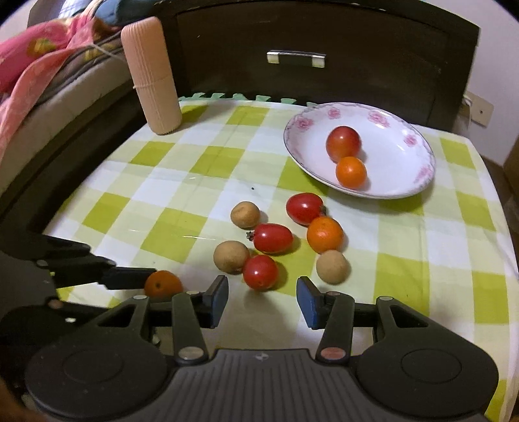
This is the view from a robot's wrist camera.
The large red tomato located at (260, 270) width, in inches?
1.1 inches
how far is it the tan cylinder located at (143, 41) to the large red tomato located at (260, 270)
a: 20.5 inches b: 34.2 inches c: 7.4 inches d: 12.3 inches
d: 12.3 inches
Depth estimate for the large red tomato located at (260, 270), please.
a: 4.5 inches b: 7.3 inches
b: 7.3 inches
